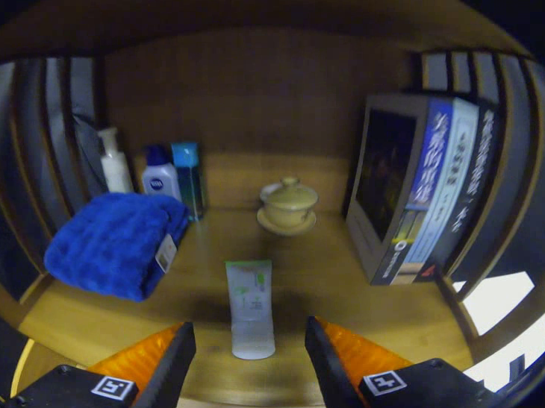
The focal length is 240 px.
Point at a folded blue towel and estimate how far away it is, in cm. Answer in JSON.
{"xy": [114, 243], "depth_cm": 26.6}
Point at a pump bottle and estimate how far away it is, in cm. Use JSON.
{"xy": [114, 161], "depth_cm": 35.7}
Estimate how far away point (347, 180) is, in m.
0.40
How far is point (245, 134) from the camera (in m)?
0.37
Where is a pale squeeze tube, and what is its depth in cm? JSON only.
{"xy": [251, 310], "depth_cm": 23.9}
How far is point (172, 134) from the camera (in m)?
0.37
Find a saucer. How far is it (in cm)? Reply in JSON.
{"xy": [287, 232], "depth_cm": 36.5}
